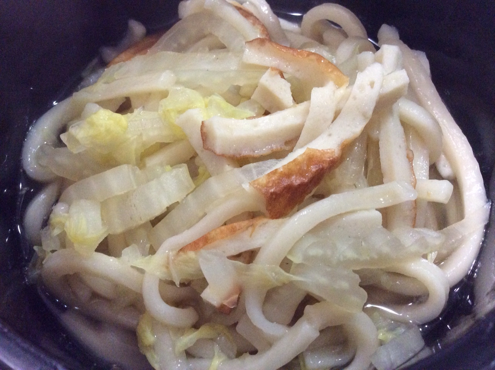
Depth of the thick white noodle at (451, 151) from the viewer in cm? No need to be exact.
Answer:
About 16 cm.
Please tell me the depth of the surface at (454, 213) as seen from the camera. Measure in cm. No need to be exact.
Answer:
About 15 cm.
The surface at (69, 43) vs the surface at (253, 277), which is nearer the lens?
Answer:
The surface at (253, 277).
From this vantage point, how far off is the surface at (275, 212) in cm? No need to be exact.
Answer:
About 13 cm.
